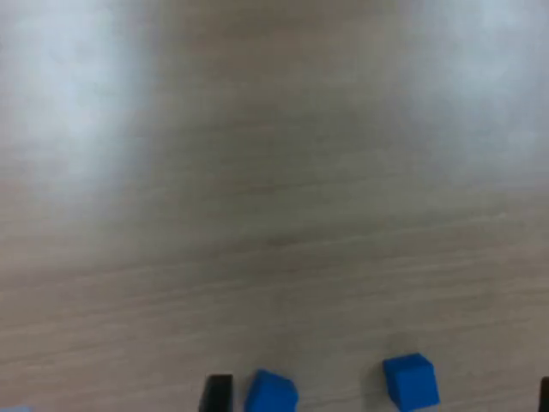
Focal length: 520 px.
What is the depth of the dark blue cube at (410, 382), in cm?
33.6
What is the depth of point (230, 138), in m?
0.337
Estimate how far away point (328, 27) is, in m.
0.345
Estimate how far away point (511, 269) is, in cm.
36.2
